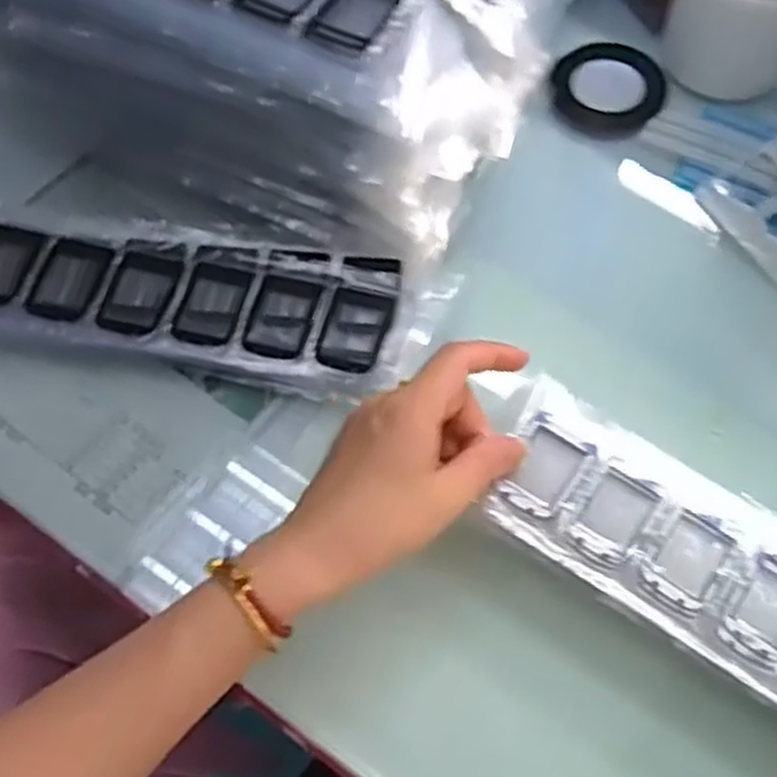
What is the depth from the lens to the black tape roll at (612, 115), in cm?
58.7
